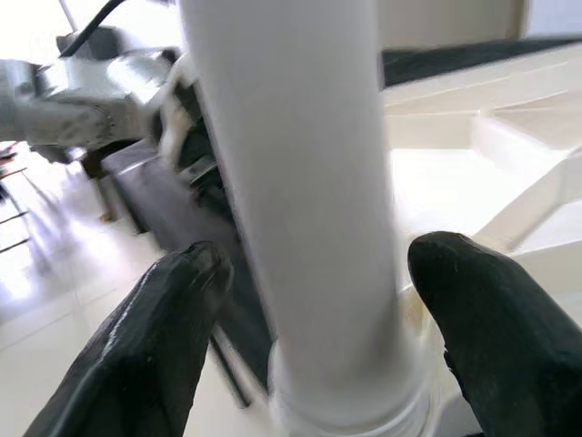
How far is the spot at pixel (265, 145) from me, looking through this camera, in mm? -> 74 mm
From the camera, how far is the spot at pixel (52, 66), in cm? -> 25 cm
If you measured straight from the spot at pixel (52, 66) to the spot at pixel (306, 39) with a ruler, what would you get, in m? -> 0.26 m
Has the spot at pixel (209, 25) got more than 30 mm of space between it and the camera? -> Yes
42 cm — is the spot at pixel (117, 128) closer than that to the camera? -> Yes
